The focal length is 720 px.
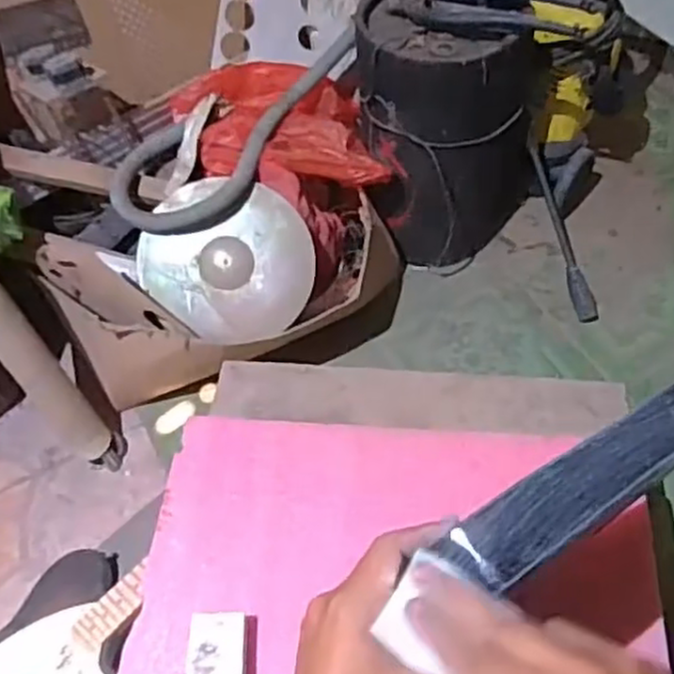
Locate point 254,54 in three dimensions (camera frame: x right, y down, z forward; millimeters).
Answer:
(-156, -573, 1494)

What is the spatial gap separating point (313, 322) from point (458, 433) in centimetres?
51.1

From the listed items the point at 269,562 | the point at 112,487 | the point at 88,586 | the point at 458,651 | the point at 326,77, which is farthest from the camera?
the point at 326,77

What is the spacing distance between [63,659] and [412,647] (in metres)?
0.891

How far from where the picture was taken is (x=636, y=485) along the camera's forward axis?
0.386m

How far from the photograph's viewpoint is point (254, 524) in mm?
807

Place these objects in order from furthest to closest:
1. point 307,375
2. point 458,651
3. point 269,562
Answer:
point 307,375, point 269,562, point 458,651

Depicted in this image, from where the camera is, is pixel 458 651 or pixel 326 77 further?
pixel 326 77

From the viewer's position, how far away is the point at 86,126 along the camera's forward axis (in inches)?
56.37

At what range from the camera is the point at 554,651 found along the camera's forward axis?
1.008ft

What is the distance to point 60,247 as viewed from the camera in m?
1.246

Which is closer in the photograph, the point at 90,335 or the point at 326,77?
the point at 90,335

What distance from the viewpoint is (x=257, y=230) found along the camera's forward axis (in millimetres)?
1263

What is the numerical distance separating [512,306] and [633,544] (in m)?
0.805

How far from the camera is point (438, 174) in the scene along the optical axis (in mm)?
1316

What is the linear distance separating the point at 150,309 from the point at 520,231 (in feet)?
2.704

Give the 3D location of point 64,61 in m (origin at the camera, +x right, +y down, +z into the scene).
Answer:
(-0.442, -0.458, 1.265)

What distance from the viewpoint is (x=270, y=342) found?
1285 mm

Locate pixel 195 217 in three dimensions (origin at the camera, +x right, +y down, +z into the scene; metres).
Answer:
(-0.227, -0.200, 1.252)

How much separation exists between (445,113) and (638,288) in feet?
1.907

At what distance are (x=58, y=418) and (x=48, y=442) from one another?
0.227 ft

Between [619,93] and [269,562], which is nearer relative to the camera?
[269,562]

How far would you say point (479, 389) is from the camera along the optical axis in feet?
2.917
